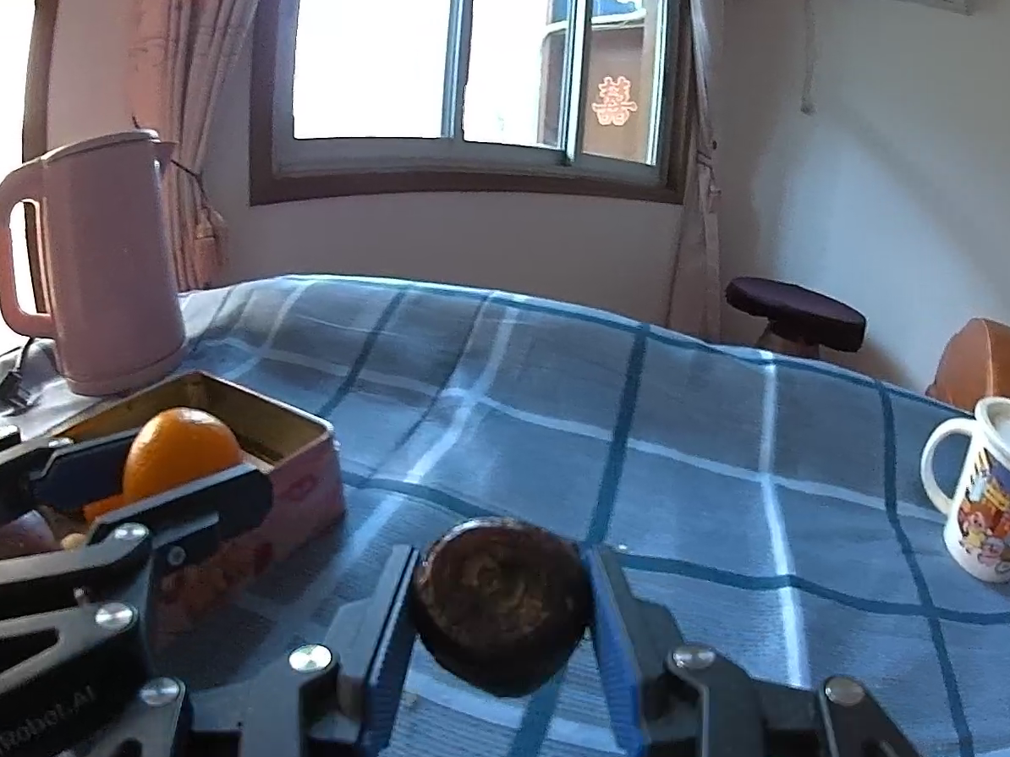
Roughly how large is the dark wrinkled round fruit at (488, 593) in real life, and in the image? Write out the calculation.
Real span ≈ 3.7 cm
Opposite edges: (426, 554), (574, 647)
Apparent span = √((574 - 426)² + (647 - 554)²) = 175 px
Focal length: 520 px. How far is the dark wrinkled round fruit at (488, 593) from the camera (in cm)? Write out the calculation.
Depth = focal length × real span / apparent span = 520 × 3.7 / 175 = 11.0 cm
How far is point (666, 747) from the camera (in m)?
0.06
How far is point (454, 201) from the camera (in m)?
1.40
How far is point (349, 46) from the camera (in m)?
1.06
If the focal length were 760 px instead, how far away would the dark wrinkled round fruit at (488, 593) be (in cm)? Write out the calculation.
Depth = focal length × real span / apparent span = 760 × 3.7 / 175 = 16.1 cm
